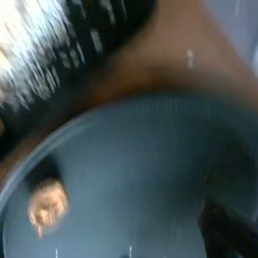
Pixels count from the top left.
The approach depth from the fingertips to the tray at (x=153, y=165) is about 14.1 centimetres.
The picture puts the scrap at (x=46, y=204) at a depth of 23.6 centimetres.
Taken left-right from the claw, the tray at (x=153, y=165) is located 6.3 centimetres to the right.
Centering the tool tip on the scrap at (x=46, y=204) calls for a sideways translation of 4.9 centimetres to the left.
